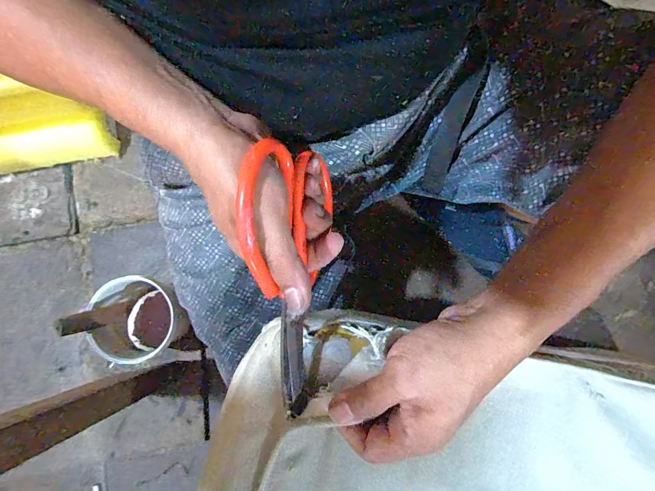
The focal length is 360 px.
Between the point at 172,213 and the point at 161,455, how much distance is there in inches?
17.62

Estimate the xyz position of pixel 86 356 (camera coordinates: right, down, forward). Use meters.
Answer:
(-0.404, 0.186, 0.611)

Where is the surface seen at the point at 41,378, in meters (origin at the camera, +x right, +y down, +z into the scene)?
(-0.483, 0.224, 0.615)

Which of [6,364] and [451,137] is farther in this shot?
[6,364]

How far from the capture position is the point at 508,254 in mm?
609

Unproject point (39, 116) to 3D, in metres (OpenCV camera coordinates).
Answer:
(-0.457, -0.205, 0.577)

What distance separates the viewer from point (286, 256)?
8.83 inches

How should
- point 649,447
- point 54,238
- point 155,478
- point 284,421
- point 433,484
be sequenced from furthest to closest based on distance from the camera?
point 54,238, point 155,478, point 649,447, point 433,484, point 284,421

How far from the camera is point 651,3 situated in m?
0.731

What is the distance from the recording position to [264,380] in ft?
0.945

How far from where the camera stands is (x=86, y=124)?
24.12 inches

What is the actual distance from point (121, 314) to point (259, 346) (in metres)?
0.349

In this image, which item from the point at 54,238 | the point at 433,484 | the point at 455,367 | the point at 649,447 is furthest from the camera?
the point at 54,238

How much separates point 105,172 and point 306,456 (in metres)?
0.635

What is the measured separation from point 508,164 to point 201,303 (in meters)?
0.335

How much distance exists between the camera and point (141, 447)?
1.953ft

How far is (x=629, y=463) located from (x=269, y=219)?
1.854ft

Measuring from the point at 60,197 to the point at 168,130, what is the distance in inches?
23.26

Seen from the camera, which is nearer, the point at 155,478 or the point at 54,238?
the point at 155,478

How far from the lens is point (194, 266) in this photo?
1.245ft

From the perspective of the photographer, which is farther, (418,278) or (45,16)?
(418,278)

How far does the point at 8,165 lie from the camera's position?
65.5 cm

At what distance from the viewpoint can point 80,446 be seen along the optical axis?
22.76 inches
